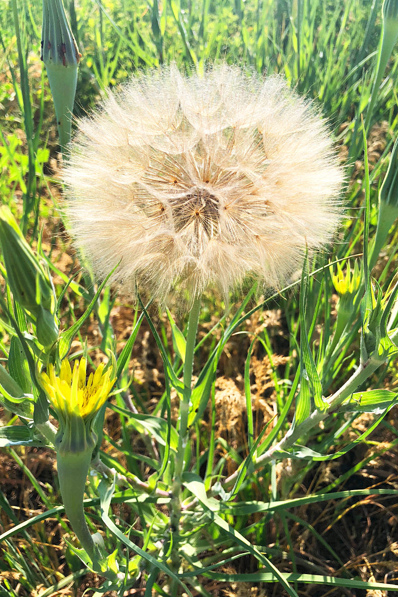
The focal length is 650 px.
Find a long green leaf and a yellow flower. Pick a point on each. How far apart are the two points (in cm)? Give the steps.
Long green leaf: at (78, 323), depth ≈ 19.6 cm
Yellow flower: at (77, 388), depth ≈ 18.9 cm
Gap in the image plane ≈ 1.8 cm
Depth gap = 19.6 − 18.9 = 0.7 cm
Straight-line distance = √(gap in the image plane² + depth gap²) = √(1.8² + 0.7²) = 1.9 cm
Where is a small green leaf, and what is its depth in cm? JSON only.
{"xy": [201, 396], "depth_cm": 26.6}
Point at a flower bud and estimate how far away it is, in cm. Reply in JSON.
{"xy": [347, 284], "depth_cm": 25.9}
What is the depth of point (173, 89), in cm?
24.1
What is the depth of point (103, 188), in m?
0.23
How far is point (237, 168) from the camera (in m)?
0.23
